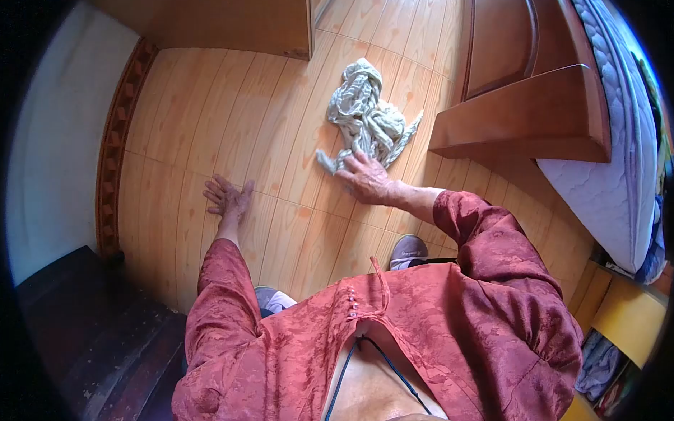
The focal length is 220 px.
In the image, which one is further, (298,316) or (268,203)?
(268,203)

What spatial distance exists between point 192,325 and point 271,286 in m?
0.391

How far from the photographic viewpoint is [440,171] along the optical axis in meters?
0.581

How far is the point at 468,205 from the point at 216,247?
1.475ft

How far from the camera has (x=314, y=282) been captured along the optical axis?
0.611 metres

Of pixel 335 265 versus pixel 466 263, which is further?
pixel 335 265

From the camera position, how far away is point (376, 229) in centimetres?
59.3

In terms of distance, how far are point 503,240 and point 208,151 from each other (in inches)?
26.84

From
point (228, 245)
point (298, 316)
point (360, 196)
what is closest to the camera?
point (298, 316)

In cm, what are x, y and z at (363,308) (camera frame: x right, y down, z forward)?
(3.1, 11.8, 24.5)

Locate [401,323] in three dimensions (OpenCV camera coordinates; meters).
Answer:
(0.077, 0.137, 0.233)

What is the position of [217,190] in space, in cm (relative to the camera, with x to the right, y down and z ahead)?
(-32.6, -5.5, 53.7)

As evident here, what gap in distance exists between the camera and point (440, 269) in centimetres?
28.0

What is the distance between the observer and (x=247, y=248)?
1.917 feet

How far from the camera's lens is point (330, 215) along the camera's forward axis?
0.579 meters

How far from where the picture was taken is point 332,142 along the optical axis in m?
0.546

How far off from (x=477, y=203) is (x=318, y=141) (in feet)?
1.308

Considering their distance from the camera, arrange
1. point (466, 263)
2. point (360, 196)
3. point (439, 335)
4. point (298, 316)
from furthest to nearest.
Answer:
point (360, 196) > point (298, 316) > point (466, 263) > point (439, 335)

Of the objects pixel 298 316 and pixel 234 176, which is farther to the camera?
pixel 234 176

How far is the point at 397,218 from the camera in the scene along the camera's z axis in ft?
1.954

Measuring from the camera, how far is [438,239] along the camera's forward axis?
24.41 inches

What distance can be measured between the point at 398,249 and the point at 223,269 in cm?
43.4

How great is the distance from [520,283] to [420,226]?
448 millimetres
